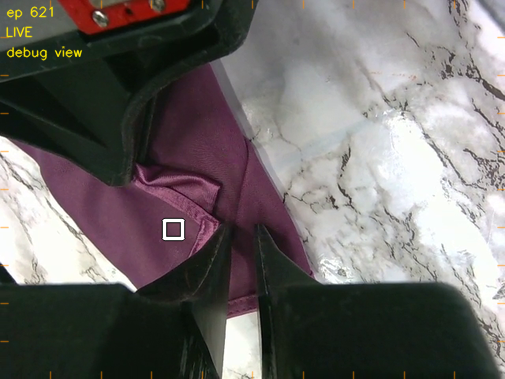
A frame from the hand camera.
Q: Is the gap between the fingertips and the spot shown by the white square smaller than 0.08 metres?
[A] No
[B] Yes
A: B
